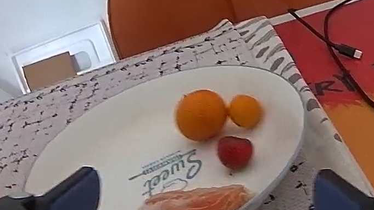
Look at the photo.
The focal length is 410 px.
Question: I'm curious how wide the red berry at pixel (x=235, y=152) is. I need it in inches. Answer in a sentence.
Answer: The physical width of the red berry at pixel (x=235, y=152) comes out to 0.9 inches.

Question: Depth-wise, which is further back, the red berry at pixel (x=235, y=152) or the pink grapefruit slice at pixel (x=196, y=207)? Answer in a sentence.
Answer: Comparing the pink grapefruit slice at pixel (x=196, y=207) and the red berry at pixel (x=235, y=152), the more distant object is the red berry.

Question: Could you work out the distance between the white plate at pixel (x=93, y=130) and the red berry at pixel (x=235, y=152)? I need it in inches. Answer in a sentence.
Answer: The Euclidean distance from the white plate at pixel (x=93, y=130) to the red berry at pixel (x=235, y=152) measures 5.5 inches.

